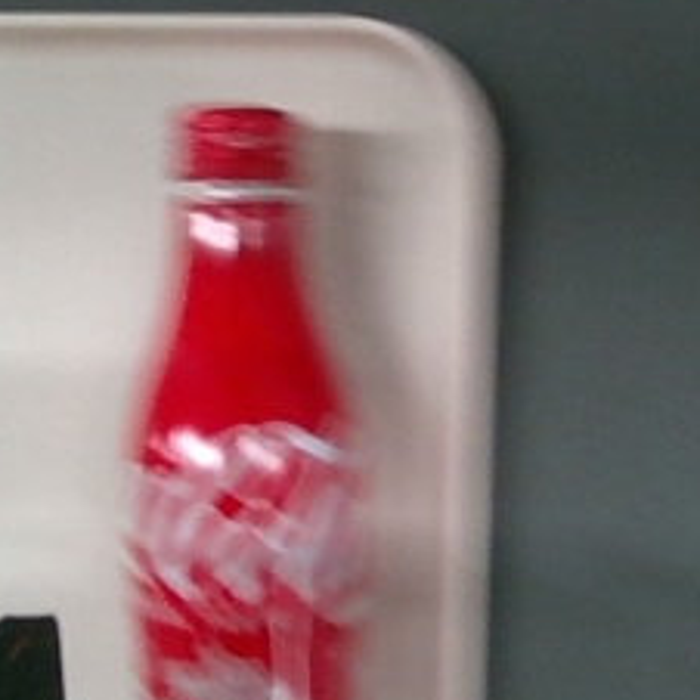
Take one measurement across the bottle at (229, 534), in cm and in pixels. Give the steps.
Real size ≈ 5.0 cm
Endpoints: (131, 535), (360, 533)
Size in the image = √((360 − 131)² + (535 − 533)²) = 229 px
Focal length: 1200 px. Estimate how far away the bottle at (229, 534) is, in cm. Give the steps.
Depth = focal length × real size / size in the image = 1200 × 5.0 / 229 = 26.2 cm
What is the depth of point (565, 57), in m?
0.298
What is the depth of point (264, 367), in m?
0.261
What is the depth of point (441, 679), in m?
0.298
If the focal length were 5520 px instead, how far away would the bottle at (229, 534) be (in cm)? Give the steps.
Depth = focal length × real size / size in the image = 5520 × 5.0 / 229 = 120.5 cm
